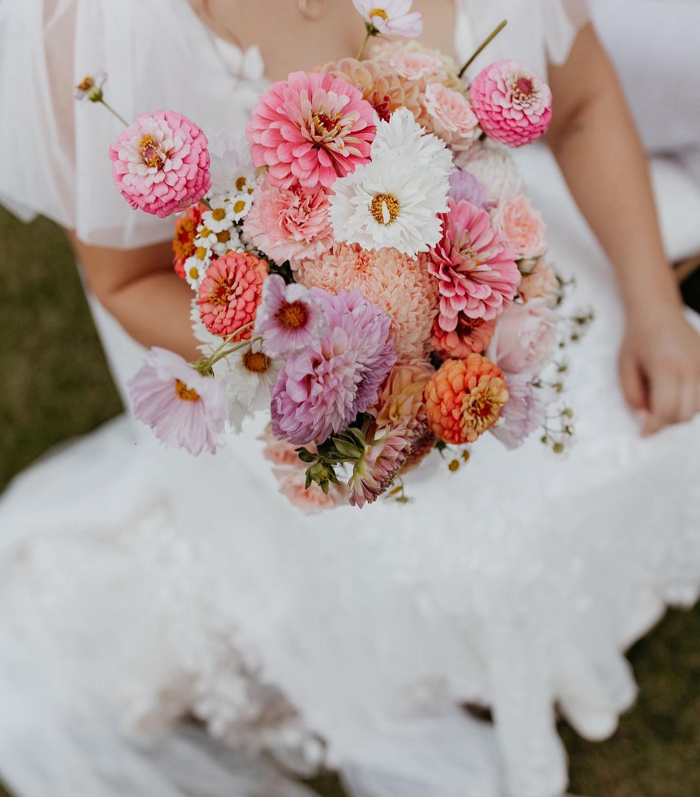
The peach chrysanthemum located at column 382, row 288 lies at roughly 73 cm from the camera.
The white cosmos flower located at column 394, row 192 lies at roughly 72 cm from the camera.
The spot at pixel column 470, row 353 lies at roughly 77 cm from the camera.
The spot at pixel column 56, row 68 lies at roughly 93 cm from the camera.
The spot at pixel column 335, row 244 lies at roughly 74 cm from the camera.
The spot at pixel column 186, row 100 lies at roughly 97 cm from the camera.
